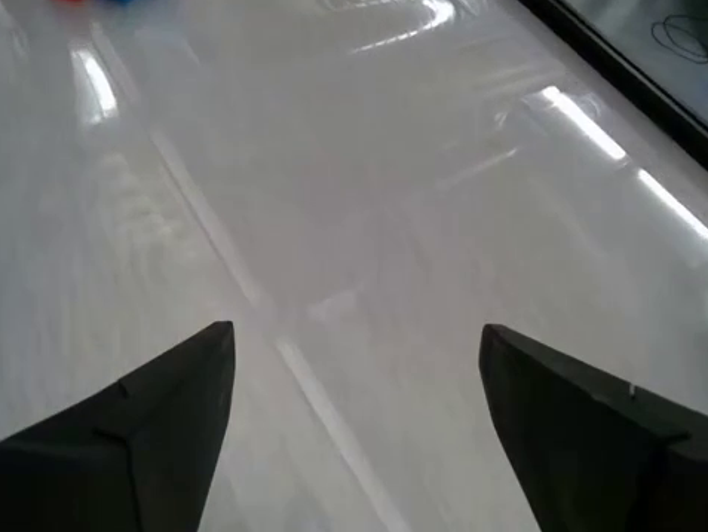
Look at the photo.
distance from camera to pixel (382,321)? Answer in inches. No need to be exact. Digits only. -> 10
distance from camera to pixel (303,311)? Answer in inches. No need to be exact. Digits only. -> 10
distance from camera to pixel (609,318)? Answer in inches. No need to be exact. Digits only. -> 12
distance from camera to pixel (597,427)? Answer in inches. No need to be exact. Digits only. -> 3
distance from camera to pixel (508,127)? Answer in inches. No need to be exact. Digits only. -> 15
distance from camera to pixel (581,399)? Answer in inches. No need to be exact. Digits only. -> 3
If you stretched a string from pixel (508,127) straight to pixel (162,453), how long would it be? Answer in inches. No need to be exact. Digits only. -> 14
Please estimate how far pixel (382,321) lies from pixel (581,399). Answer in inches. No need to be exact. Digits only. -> 7
